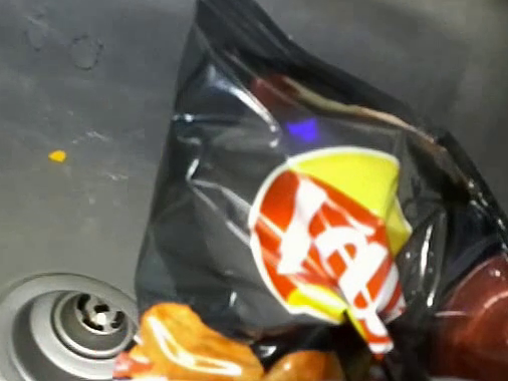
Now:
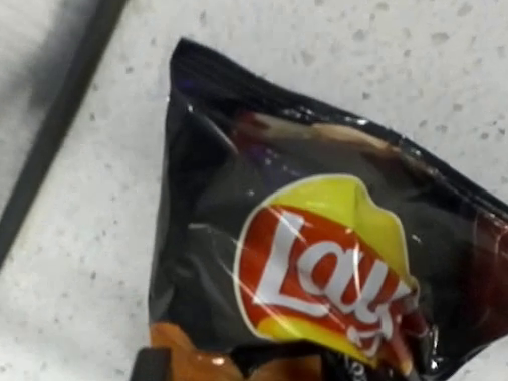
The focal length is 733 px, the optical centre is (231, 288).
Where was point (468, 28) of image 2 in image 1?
out of view
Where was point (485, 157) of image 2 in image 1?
out of view
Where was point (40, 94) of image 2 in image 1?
out of view
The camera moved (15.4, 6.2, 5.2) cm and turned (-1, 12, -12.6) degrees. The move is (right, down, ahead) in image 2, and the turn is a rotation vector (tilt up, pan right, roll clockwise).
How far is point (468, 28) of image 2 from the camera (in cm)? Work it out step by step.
Match in image 1: out of view, so can't triangulate
Estimated depth ≈ 18.9 cm
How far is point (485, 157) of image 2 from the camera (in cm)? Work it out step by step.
Match in image 1: out of view, so can't triangulate
Estimated depth ≈ 20.6 cm
